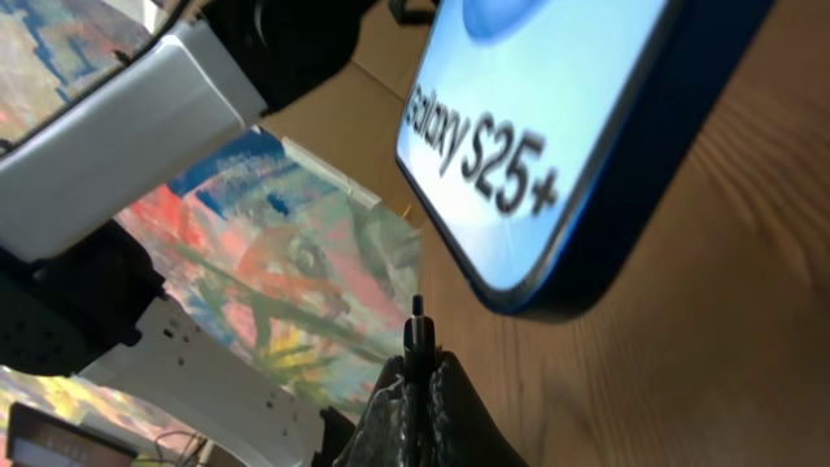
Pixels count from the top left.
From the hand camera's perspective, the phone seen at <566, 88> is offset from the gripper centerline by 6.7 cm up.
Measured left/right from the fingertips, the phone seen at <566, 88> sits 1.5 cm right.
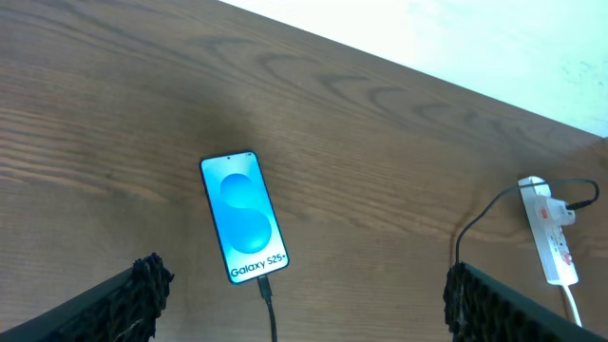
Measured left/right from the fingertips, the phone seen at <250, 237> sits 6.7 cm left.
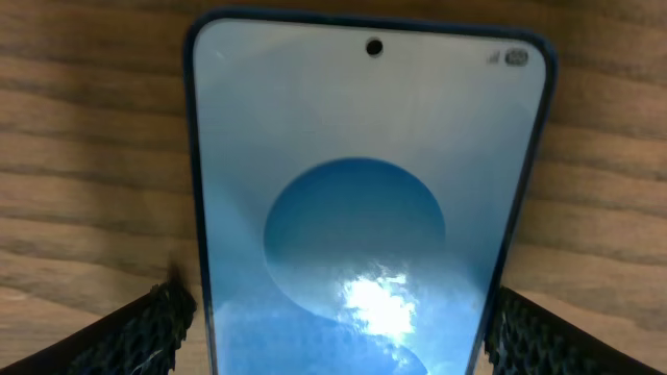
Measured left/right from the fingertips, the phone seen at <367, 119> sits 0.8 cm right.
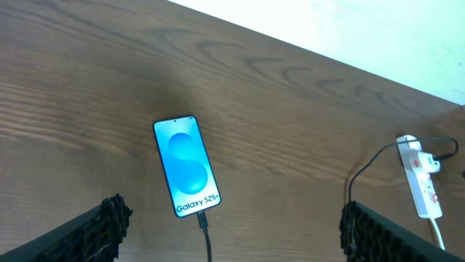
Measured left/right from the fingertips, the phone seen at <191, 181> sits 6.7 cm left.
